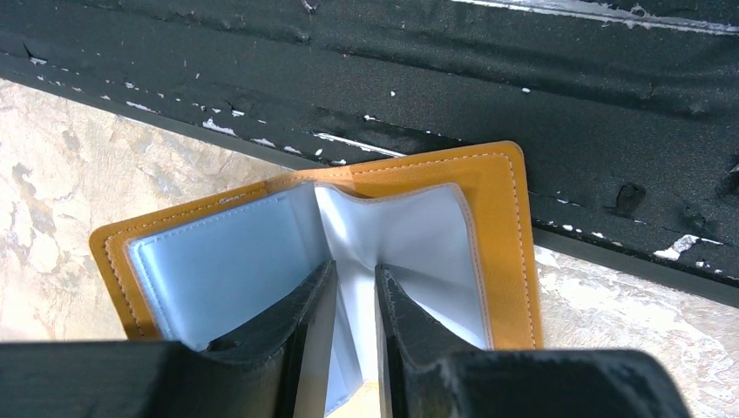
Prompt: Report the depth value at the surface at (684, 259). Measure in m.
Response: 0.108 m

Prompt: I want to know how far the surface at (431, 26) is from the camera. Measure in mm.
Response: 112 mm

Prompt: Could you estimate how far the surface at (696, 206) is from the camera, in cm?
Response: 10.3 cm

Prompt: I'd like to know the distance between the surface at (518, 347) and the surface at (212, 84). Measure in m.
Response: 0.156 m

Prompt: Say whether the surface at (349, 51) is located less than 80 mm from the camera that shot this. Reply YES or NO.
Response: NO

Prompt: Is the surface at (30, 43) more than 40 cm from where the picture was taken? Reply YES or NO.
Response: NO

